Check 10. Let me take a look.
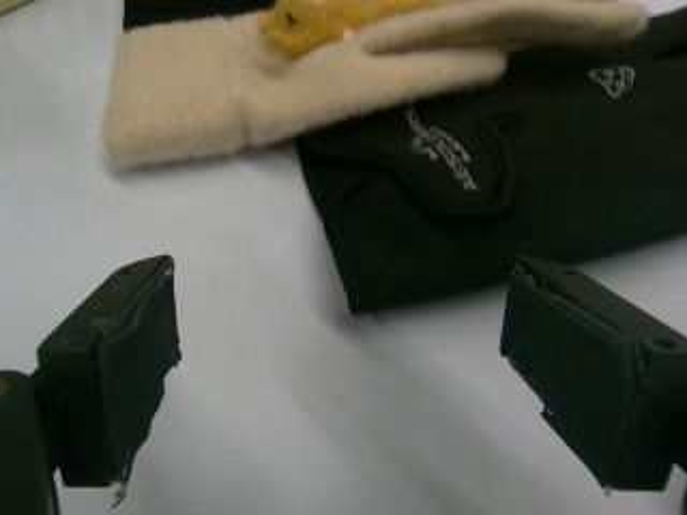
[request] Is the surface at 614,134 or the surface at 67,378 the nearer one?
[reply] the surface at 67,378
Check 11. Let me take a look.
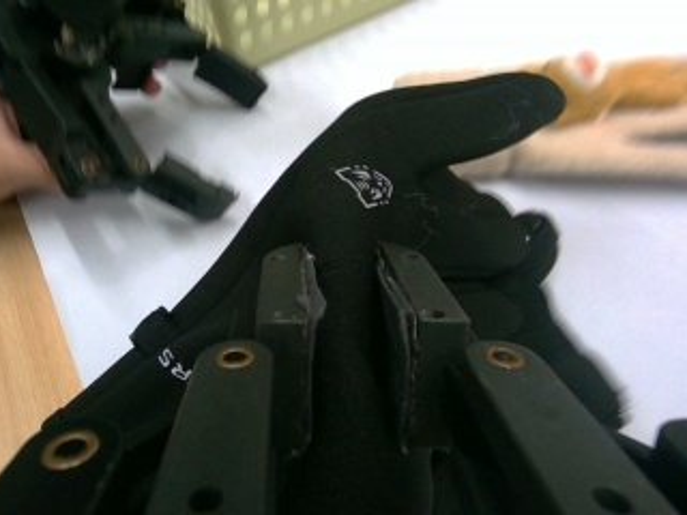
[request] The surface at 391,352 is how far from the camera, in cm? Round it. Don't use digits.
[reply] eight centimetres
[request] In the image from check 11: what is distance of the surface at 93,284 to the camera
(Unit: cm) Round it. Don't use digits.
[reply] twenty-one centimetres
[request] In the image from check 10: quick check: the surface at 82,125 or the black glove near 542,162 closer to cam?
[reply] the black glove near 542,162
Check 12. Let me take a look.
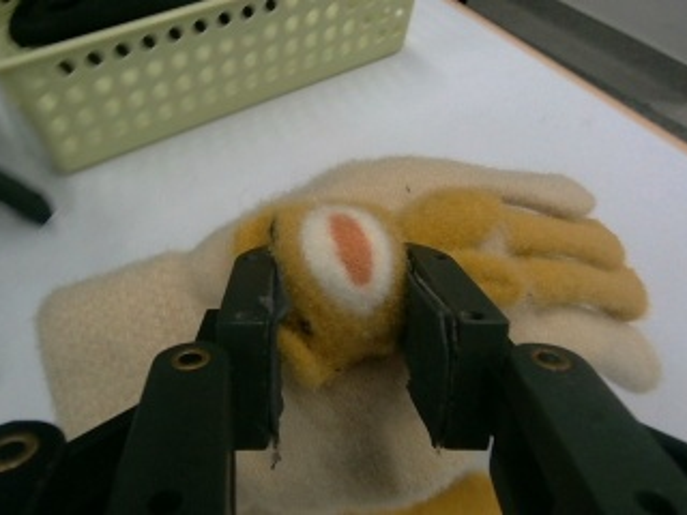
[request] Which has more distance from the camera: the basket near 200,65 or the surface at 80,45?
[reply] the basket near 200,65
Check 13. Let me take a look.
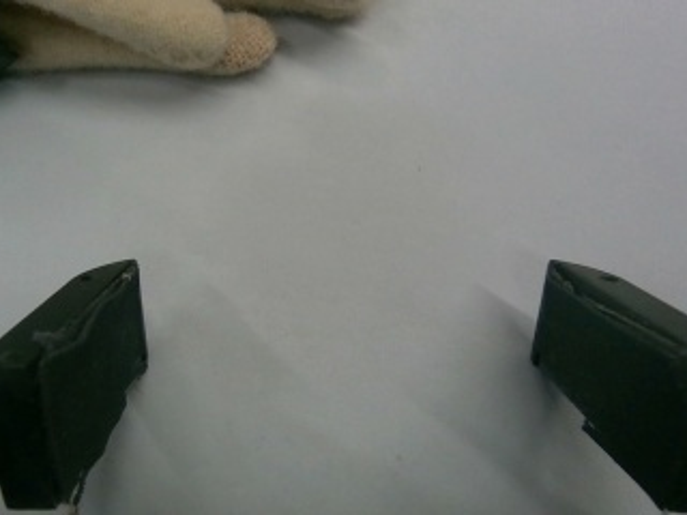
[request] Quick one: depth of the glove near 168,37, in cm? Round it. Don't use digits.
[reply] twelve centimetres
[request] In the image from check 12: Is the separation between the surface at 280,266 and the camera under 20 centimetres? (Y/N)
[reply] Y
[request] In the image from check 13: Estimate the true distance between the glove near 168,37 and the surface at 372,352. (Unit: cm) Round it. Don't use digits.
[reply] nine centimetres
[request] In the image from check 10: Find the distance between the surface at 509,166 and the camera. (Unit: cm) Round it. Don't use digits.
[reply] fifteen centimetres
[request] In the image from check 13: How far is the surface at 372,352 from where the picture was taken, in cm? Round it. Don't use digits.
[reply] eleven centimetres
